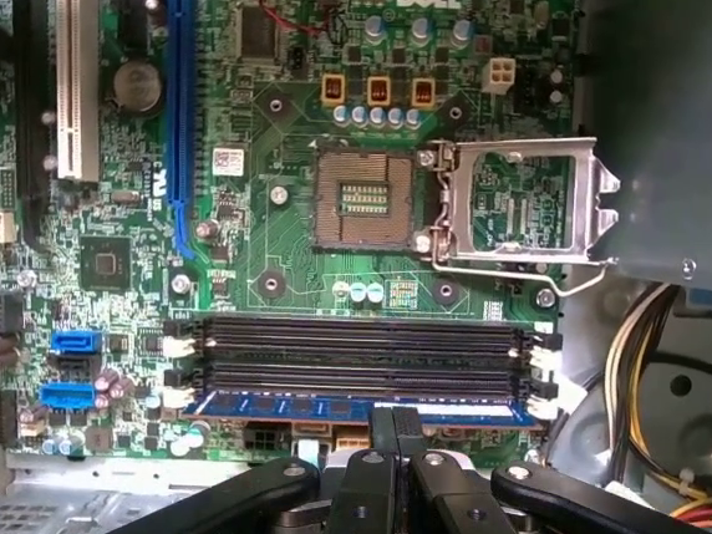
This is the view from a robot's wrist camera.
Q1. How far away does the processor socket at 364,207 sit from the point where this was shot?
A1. about 0.209 m

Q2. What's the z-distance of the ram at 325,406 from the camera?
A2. about 0.197 m

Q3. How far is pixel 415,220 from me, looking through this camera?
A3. about 0.210 m

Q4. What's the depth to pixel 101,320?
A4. about 0.212 m

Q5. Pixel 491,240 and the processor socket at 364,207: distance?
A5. about 0.056 m

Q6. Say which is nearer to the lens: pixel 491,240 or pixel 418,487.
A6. pixel 418,487

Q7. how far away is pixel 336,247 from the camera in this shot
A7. about 0.208 m

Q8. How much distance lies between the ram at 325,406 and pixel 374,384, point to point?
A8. about 0.025 m

